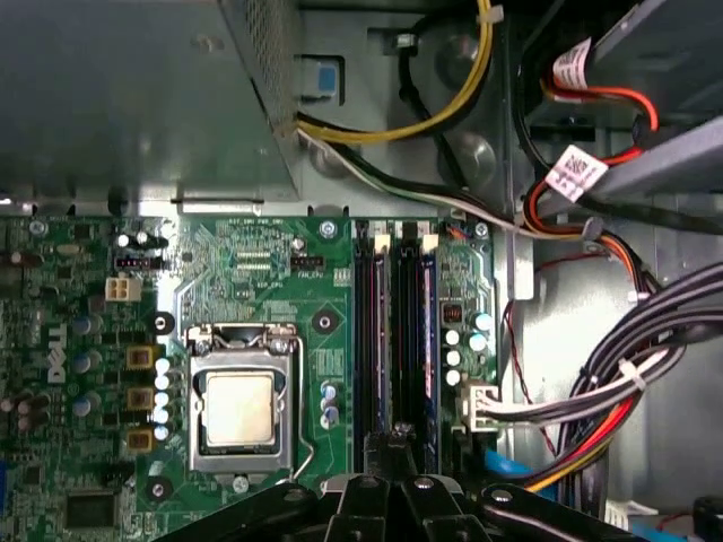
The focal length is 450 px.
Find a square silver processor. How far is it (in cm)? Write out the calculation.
Position in the image: (237, 417)
Edges: (238, 372), (238, 446)
Span in pixels = 446 - 372 = 74 px
True span: about 3.3 cm
Distance from the camera = focal length * true span / span in pixels = 450 * 3.3 / 74 = 20.1 cm
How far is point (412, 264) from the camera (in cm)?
20.1
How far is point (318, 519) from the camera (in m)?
0.094
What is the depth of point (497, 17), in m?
0.150
